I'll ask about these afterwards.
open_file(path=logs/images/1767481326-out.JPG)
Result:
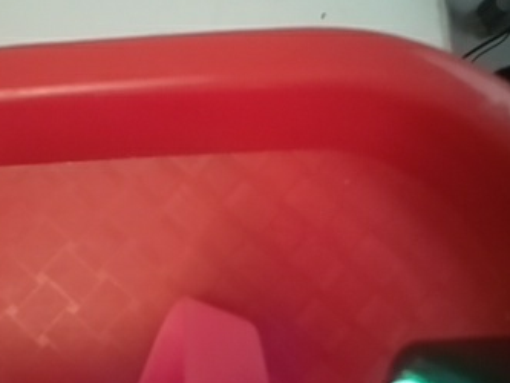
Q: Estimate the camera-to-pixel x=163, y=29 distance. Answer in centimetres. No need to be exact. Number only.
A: 11
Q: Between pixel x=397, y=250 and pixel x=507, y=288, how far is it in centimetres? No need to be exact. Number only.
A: 2
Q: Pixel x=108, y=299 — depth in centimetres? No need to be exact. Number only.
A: 9
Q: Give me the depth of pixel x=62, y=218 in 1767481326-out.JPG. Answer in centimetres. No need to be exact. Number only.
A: 10
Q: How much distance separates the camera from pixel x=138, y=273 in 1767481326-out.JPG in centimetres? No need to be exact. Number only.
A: 9
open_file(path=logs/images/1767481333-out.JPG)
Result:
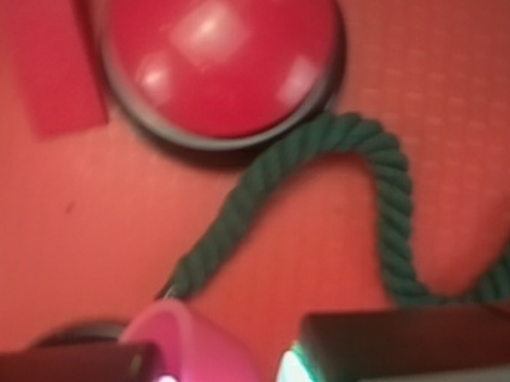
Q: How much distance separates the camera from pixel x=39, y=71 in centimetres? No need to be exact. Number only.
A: 18
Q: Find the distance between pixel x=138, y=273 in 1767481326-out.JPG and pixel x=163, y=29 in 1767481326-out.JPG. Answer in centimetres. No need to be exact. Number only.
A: 5
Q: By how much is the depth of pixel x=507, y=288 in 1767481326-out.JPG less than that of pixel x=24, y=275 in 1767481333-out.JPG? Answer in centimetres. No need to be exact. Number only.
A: 9
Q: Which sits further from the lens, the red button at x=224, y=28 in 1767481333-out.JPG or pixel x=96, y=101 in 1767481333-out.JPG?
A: pixel x=96, y=101 in 1767481333-out.JPG
